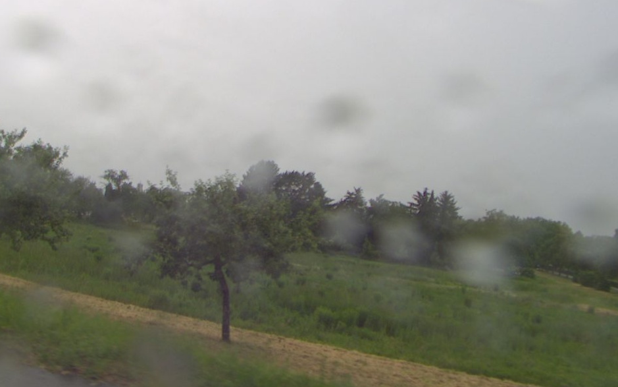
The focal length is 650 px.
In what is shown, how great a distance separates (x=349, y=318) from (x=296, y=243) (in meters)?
15.9

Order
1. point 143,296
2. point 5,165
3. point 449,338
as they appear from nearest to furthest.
1. point 5,165
2. point 143,296
3. point 449,338

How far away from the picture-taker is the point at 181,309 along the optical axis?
31165 millimetres

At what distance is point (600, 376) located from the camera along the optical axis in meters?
28.2

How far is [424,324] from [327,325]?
564cm

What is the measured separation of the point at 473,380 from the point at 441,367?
3.44 metres

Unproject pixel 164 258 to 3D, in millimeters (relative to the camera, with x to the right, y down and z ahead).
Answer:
(-4395, 1896, 19372)

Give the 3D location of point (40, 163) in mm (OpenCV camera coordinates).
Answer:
(-9886, -1075, 22743)

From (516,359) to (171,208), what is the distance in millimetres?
17562

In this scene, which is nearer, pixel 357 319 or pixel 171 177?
pixel 171 177

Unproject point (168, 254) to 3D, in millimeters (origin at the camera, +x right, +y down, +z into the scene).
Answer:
(-4342, 1820, 19707)

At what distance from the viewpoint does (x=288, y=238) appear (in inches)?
782

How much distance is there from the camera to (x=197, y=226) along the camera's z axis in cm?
1830

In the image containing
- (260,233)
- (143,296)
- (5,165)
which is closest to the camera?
(260,233)

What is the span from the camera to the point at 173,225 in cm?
1837

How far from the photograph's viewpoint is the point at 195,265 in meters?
18.6

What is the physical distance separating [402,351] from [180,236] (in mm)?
14527

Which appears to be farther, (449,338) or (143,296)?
(449,338)

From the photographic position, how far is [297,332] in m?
30.7

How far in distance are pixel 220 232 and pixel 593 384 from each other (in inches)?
680

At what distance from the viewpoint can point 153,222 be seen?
18616 millimetres

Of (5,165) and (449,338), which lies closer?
(5,165)

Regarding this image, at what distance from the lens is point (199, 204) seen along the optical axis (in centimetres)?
1737
